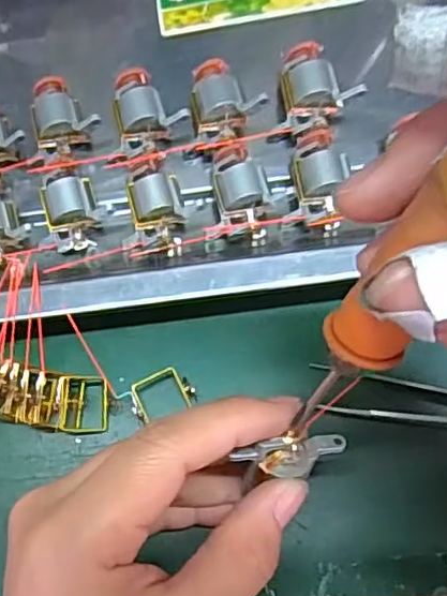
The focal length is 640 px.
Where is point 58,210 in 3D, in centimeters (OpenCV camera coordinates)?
(-6.1, -3.1, 24.0)

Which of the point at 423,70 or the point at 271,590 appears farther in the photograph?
the point at 271,590

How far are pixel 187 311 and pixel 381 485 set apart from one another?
0.09 m

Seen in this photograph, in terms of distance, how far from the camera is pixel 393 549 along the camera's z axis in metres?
0.21

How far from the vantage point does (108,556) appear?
0.15 meters

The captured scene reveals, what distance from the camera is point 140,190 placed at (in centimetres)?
24.2

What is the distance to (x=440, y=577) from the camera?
21.3 centimetres

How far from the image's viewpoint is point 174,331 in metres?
0.24

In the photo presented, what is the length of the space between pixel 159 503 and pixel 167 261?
0.12m

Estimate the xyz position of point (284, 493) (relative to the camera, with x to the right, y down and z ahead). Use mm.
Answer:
(17, 56, 180)

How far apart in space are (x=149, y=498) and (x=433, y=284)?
3.22 inches

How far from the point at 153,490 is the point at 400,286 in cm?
7.6

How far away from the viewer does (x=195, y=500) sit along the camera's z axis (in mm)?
201

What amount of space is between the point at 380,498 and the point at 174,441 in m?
0.10

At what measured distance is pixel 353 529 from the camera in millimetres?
218

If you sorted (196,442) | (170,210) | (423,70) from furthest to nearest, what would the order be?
1. (170,210)
2. (196,442)
3. (423,70)

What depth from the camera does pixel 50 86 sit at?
0.26 metres

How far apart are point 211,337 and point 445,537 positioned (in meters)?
0.10

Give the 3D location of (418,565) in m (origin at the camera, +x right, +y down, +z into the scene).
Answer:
(0.065, 0.089, 0.214)

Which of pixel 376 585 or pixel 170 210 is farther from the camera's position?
pixel 170 210

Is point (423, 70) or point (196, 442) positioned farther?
point (196, 442)

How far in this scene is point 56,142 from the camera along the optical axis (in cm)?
25.0

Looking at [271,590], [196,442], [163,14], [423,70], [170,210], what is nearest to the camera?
[423,70]
